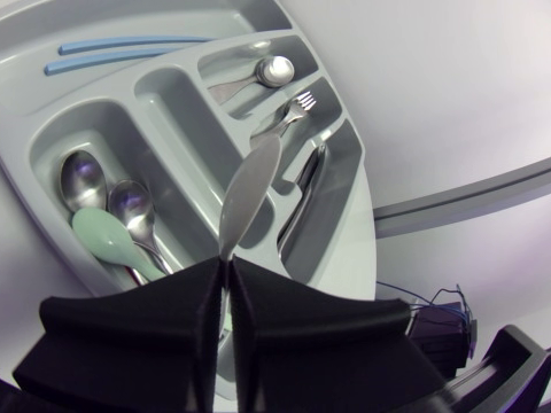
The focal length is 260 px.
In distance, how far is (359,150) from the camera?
0.363m

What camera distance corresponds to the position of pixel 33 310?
0.082 metres

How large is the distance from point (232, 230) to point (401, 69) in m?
0.625

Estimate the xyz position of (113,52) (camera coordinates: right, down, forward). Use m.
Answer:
(-0.117, -0.117, 0.142)

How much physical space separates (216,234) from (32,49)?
17.6cm

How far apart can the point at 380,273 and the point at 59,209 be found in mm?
1028

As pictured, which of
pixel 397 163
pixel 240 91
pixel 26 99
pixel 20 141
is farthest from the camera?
pixel 397 163

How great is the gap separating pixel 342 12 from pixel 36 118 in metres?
0.617

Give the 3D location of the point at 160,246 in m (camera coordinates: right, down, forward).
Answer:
(-0.070, 0.025, 0.147)

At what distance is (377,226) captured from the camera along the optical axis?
548 millimetres

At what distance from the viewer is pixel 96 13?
0.116m

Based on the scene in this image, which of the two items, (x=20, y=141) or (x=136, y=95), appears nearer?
(x=20, y=141)

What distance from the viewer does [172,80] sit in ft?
0.466

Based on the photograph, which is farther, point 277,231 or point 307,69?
point 307,69

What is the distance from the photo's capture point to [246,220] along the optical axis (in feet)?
0.293

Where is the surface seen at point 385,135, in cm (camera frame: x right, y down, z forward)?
(30.6, -18.5, 65.3)

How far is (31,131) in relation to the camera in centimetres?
7.3

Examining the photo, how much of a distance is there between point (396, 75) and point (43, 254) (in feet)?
2.271

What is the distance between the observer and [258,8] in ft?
0.937

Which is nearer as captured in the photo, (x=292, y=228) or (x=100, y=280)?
(x=100, y=280)

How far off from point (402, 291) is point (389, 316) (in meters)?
1.067

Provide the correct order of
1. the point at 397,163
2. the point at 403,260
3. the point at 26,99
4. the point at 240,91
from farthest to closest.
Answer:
1. the point at 403,260
2. the point at 397,163
3. the point at 240,91
4. the point at 26,99

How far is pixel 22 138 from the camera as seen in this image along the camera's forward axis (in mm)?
70
